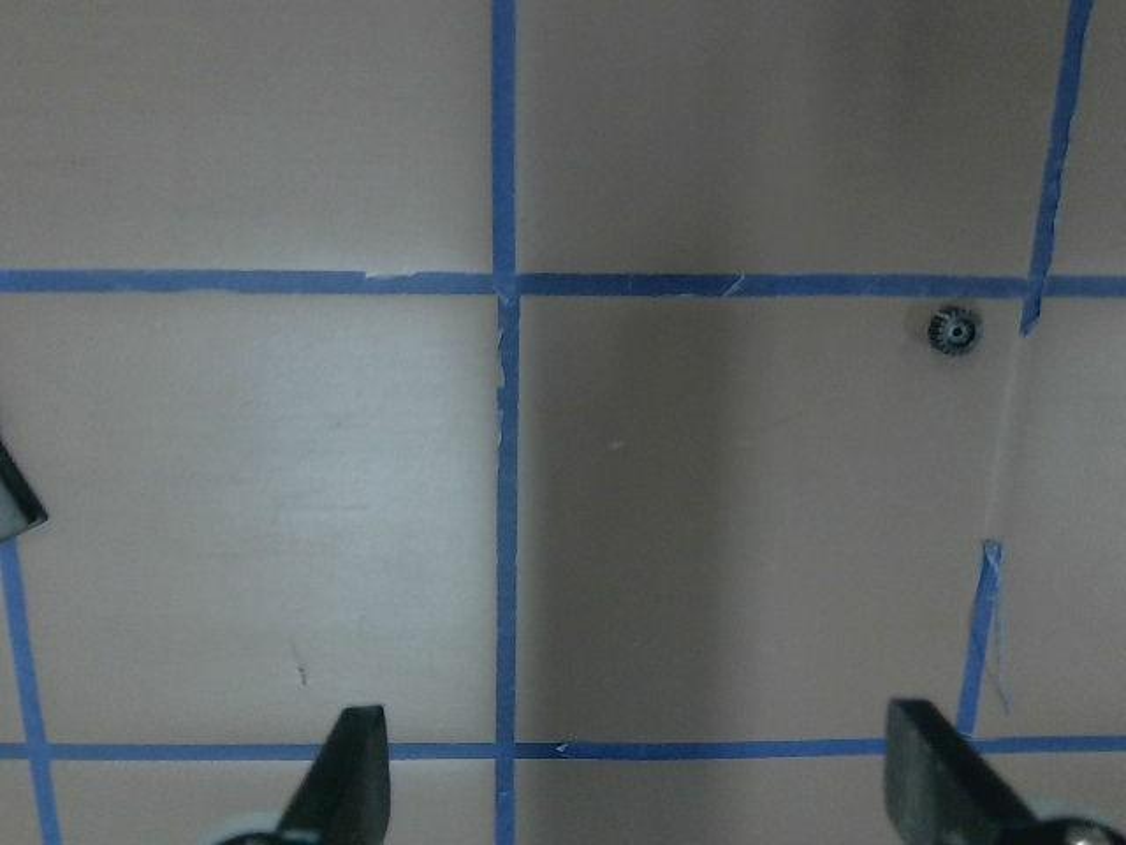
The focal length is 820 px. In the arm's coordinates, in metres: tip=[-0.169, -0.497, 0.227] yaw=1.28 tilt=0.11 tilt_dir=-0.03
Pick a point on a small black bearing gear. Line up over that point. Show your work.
Small black bearing gear: pixel (956, 326)
Spot straight below the gripper: (583, 441)
Error right in the picture ≈ 0.172 m
Error up in the picture ≈ 0.052 m
Picture right, in the arm's axes = (cos(yaw), sin(yaw)) = (cos(1.28), sin(1.28)) = (0.287, 0.958)
Picture up, in the arm's axes = (-sin(yaw), cos(yaw)) = (-0.958, 0.287)
Move = error right · picture right + error up · picture up = 0.172 · (0.287, 0.958) + 0.052 · (-0.958, 0.287) = (0.000, 0.180) m
New position = tip + move = (-0.169, -0.497) + (0.000, 0.180) = (-0.169, -0.317) m
Distance to move = √(0.000² + 0.180²) = 0.180 m
Lined up to begin with (within 0.02 m)? 0.180 ≥ 0.02, so no
